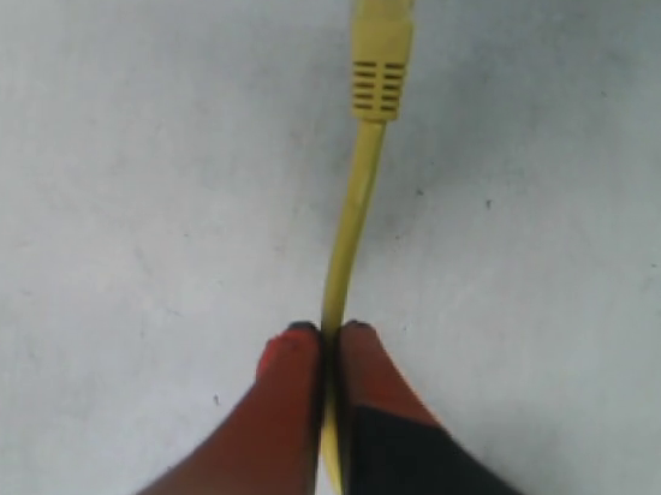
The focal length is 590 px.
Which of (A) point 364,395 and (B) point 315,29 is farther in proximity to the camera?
(B) point 315,29

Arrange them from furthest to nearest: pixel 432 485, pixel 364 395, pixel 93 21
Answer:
1. pixel 93 21
2. pixel 364 395
3. pixel 432 485

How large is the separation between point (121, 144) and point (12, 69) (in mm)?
33

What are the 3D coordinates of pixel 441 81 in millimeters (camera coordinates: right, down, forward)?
(29, -43, 152)

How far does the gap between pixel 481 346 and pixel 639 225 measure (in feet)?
0.171

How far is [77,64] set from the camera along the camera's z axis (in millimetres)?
150

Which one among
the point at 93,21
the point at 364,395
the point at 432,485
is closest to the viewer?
the point at 432,485

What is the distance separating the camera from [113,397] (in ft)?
0.526

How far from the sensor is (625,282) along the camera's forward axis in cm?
15.9

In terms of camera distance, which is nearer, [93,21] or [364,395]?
[364,395]

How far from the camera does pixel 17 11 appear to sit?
0.148 meters

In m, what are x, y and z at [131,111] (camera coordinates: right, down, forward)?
(-0.052, -0.035, 0.152)

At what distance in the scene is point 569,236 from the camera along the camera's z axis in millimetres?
157

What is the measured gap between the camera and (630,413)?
0.534 feet

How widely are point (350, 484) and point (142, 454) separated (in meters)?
0.098

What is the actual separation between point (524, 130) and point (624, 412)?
0.261 ft

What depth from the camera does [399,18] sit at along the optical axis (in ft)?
0.351

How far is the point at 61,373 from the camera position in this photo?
0.159 meters

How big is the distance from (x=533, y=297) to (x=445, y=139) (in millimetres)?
48

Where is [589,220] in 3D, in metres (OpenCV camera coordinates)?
(0.068, -0.007, 0.157)

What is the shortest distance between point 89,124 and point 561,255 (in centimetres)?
12.8

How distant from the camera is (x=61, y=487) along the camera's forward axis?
16.3 cm

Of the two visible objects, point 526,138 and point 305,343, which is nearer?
point 305,343
